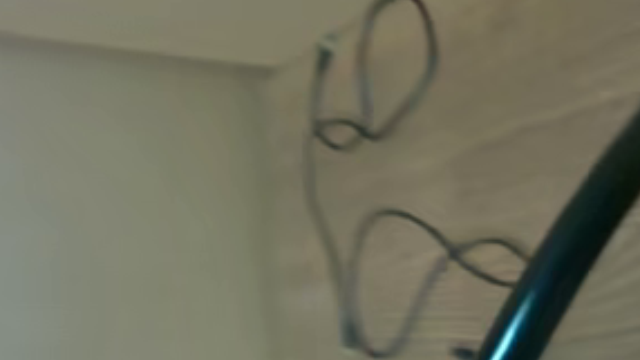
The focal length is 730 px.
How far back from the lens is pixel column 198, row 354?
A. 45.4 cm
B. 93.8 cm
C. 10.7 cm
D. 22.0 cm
B
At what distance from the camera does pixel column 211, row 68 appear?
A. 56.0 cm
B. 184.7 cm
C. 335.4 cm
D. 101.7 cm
D
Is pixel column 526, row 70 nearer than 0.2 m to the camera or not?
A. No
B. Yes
A
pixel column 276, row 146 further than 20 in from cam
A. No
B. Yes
B
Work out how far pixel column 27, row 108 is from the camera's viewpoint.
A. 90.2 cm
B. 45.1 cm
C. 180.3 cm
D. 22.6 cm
A
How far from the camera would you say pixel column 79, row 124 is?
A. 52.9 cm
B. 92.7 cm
B
